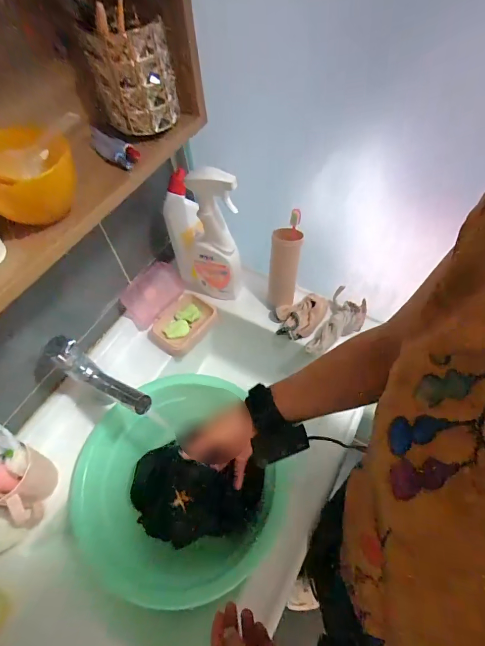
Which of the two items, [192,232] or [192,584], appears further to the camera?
[192,232]

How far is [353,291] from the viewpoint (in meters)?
0.707

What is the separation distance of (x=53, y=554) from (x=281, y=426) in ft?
1.310

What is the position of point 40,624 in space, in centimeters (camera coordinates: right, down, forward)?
(-27.8, 41.5, 45.7)

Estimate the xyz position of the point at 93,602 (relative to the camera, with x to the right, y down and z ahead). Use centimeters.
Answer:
(-21.2, 39.8, 47.4)

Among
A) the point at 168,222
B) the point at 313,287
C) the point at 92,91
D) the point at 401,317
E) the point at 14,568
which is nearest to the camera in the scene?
the point at 401,317

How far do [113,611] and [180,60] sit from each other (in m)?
0.733

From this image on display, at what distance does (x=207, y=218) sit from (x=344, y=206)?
0.235 metres

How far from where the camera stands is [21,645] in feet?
1.441

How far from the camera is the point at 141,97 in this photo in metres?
0.427

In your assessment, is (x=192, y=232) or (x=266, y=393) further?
(x=192, y=232)

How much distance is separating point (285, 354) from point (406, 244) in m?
0.307

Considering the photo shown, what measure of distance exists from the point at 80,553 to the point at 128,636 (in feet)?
0.448

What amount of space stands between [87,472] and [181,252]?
43.7 centimetres

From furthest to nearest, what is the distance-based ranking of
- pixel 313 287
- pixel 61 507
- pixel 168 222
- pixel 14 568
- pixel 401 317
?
pixel 313 287 > pixel 168 222 > pixel 61 507 > pixel 14 568 > pixel 401 317

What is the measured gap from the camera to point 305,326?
66.6 centimetres

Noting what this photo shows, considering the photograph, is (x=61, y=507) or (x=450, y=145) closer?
(x=450, y=145)

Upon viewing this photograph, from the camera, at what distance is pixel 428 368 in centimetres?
19.8

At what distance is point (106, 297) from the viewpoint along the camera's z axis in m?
0.667

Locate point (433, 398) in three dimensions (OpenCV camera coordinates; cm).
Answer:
(10.4, 4.2, 18.6)

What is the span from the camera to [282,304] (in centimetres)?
74.0

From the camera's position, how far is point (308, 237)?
2.150 feet

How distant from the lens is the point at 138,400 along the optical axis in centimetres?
48.5
